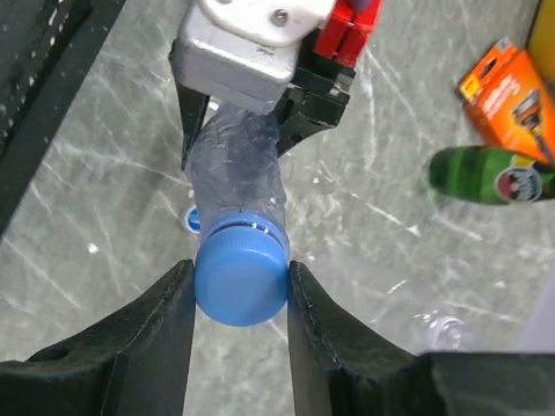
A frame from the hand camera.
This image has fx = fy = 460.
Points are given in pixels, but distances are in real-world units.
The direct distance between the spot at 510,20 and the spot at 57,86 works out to 55.6cm.
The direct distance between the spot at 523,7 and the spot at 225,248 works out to 64.1cm.
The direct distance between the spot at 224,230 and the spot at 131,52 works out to 31.7cm.
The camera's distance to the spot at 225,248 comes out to 14.1cm.
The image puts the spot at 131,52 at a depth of 40.7cm.
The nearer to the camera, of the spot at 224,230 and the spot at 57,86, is the spot at 224,230.
